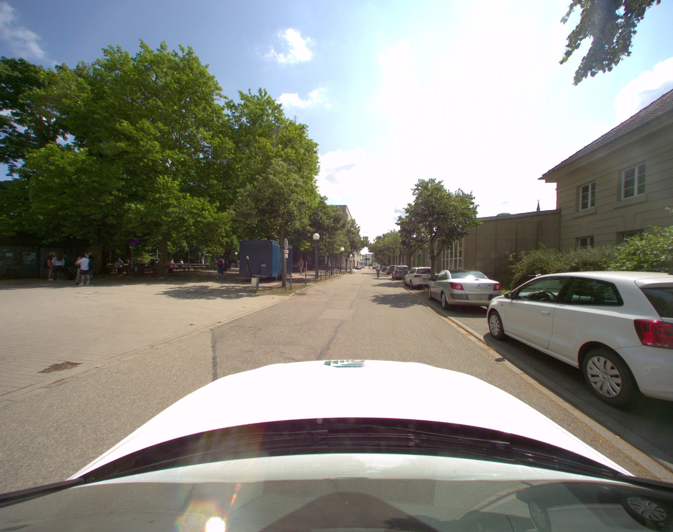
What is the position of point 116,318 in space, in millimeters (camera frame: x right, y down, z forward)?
(-6042, 1430, 6781)

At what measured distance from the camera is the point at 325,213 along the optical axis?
23236mm

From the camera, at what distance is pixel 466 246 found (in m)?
17.5

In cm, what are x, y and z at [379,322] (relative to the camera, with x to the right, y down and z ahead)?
(105, 157, 688)

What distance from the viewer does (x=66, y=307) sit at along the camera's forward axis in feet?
25.7

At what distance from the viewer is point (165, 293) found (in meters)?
11.5

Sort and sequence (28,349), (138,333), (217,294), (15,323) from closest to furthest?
(28,349) → (138,333) → (15,323) → (217,294)

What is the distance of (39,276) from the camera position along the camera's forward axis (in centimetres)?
1782

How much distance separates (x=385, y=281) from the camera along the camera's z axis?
25548mm

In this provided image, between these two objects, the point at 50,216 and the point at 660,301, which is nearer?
the point at 660,301

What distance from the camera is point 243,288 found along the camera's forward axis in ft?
48.1

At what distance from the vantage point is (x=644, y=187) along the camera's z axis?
38.0 feet

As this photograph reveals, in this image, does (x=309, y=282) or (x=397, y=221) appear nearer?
(x=309, y=282)

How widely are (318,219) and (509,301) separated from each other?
18.3 meters

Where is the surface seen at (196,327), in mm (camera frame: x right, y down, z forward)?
(-3550, 1526, 6160)

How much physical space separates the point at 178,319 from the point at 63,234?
1596 centimetres

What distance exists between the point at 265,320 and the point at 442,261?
71.2ft

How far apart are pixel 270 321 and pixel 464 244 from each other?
597 inches

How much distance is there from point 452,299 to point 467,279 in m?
0.87

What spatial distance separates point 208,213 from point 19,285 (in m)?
10.1

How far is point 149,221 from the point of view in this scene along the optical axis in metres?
15.4

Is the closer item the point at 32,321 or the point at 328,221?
the point at 32,321

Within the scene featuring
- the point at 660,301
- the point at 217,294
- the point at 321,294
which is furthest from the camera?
the point at 321,294
